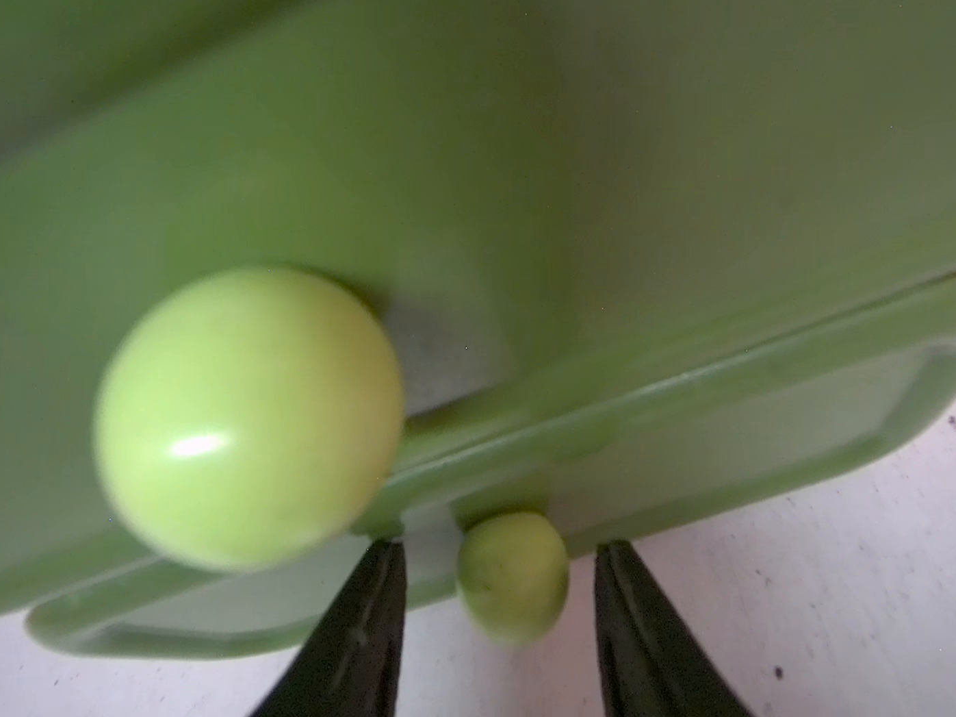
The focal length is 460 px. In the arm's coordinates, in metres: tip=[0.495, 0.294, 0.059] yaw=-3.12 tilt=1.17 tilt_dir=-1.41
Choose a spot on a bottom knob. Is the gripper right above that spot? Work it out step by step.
Bottom knob: at (512, 581)
Where the gripper would land: (510, 568)
Gap right in the image ≈ 0.002 m
Gap up in the image ≈ -0.003 m
Image right, in the arm's axes = (cos(yaw), sin(yaw)) = (cos(-3.12), sin(-3.12)) = (-1.000, -0.022)
Image up, in the arm's axes = (-sin(yaw), cos(yaw)) = (0.022, -1.000)
Move = gap right × image right + gap up × image up = 0.002 × (-1.000, -0.022) + (-0.003) × (0.022, -1.000) = (-0.002, 0.003) m
Goal = tip + move = (0.495, 0.294) + (-0.002, 0.003) = (0.493, 0.297) m
Distance to move = √((-0.002)² + 0.003²) = 0.004 m
Lined up (within 0.02 m)? 0.004 < 0.02, so yes
